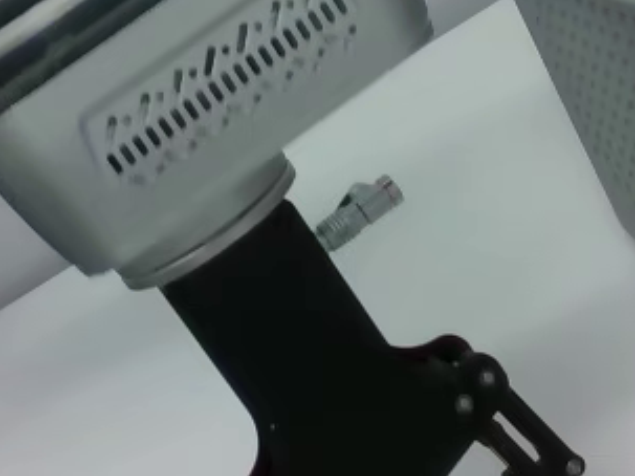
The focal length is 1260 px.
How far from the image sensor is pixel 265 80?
1.046 ft

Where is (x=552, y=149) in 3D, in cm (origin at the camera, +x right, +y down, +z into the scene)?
(12.0, -4.5, 65.2)

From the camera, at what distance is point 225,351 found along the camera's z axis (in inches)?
13.99

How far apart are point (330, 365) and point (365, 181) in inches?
14.50

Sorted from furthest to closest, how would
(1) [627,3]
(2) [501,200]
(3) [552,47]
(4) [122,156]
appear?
(2) [501,200], (3) [552,47], (1) [627,3], (4) [122,156]

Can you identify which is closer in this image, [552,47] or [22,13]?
[22,13]

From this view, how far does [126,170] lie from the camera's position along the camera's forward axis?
314 mm

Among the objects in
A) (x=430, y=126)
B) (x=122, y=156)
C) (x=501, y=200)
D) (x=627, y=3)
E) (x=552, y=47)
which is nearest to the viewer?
(x=122, y=156)

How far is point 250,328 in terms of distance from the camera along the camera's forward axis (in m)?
0.353

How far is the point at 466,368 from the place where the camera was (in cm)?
38.2

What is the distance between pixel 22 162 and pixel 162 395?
34.0 centimetres

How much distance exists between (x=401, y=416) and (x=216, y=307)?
0.064 metres

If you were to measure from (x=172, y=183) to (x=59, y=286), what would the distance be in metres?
0.507

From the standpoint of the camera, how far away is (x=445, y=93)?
30.27 inches

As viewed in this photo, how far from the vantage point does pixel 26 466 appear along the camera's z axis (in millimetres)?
643

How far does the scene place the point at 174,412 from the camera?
2.026 ft

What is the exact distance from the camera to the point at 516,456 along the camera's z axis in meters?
0.401

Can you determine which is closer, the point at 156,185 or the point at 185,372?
the point at 156,185

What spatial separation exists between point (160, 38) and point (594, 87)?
0.696 ft

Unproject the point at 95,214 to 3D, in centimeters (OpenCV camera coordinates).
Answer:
(-5.6, -0.6, 31.6)

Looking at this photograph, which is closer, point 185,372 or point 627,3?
point 627,3

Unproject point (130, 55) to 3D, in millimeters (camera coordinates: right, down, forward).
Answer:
(-46, -45, 308)

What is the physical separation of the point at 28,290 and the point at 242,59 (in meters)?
0.562
